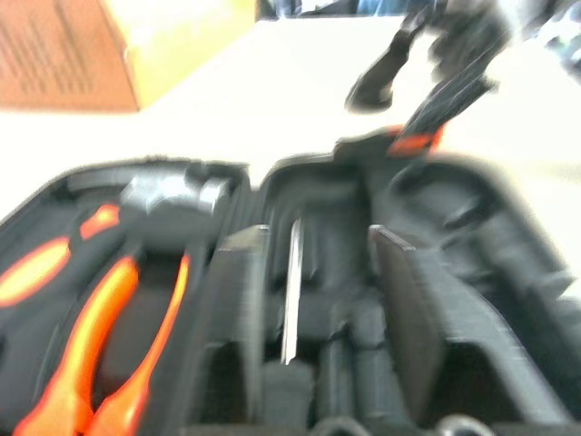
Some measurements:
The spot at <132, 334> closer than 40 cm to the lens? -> yes
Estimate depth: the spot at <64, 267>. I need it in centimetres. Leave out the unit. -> 16.6
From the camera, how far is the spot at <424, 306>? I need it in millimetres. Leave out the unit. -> 67
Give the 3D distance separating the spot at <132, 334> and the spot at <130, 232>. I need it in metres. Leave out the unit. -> 0.060
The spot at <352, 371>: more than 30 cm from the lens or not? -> no
